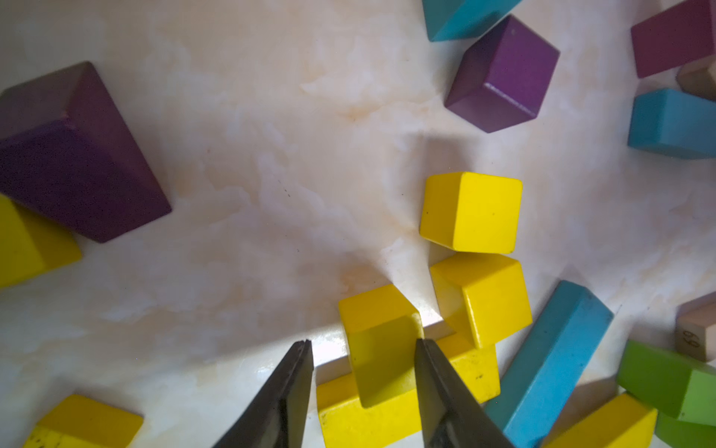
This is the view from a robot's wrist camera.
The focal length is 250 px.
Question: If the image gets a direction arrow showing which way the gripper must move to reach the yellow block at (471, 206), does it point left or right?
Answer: right

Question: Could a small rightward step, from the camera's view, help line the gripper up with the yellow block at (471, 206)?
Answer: yes

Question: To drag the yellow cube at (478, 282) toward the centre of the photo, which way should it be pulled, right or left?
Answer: left

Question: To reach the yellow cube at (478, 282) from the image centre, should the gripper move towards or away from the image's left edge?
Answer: away from

